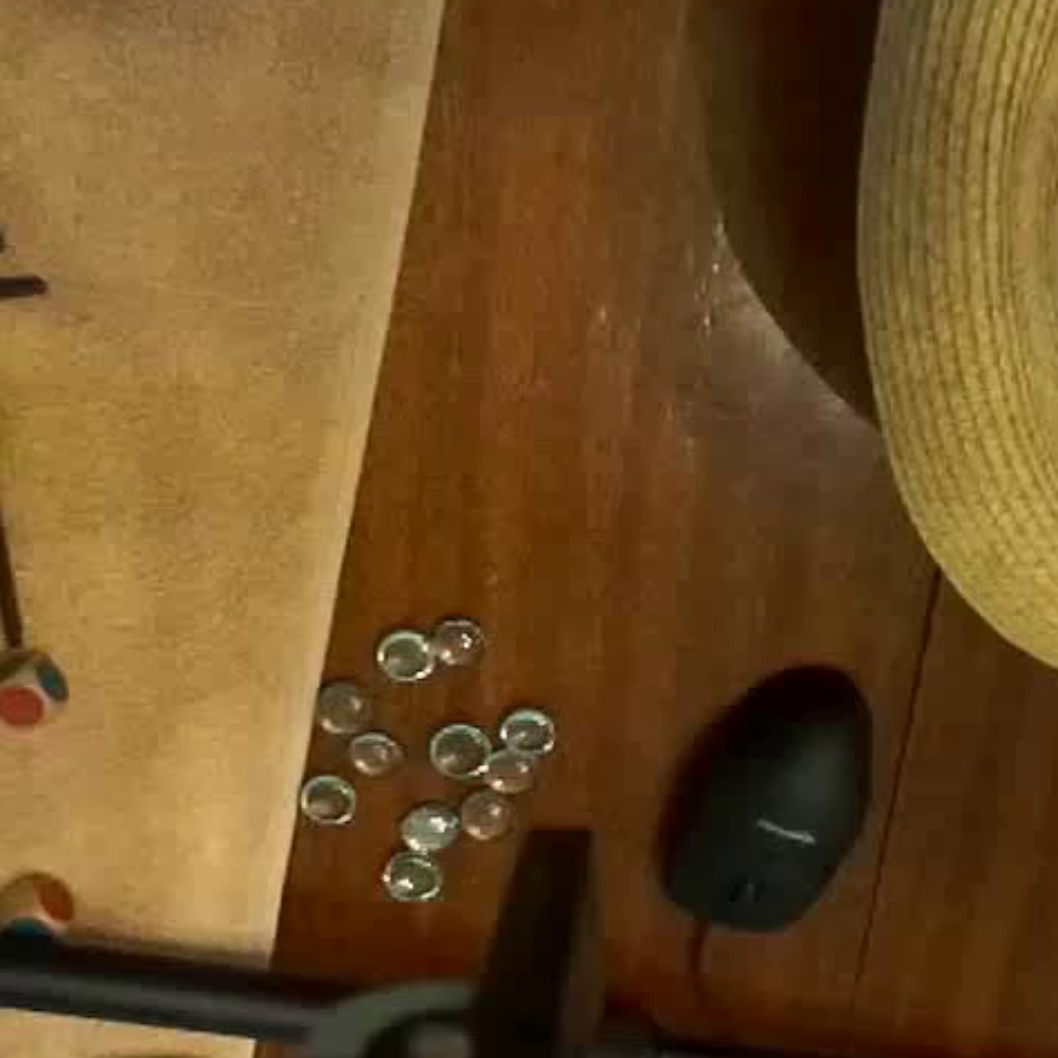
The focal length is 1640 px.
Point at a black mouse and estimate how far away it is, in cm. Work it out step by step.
Position in the image: (766, 813)
Opposite edges: (710, 922), (836, 671)
Apparent size = √((836 - 710)² + (922 - 671)²) = 281 px
Physical size ≈ 10.3 cm
Distance from the camera = focal length · physical size / apparent size = 1640 · 10.3 / 281 = 60.1 cm
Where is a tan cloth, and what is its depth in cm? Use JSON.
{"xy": [181, 50], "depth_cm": 46.4}
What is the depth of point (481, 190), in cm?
49.2
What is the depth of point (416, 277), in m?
0.503
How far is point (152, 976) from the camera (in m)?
0.602
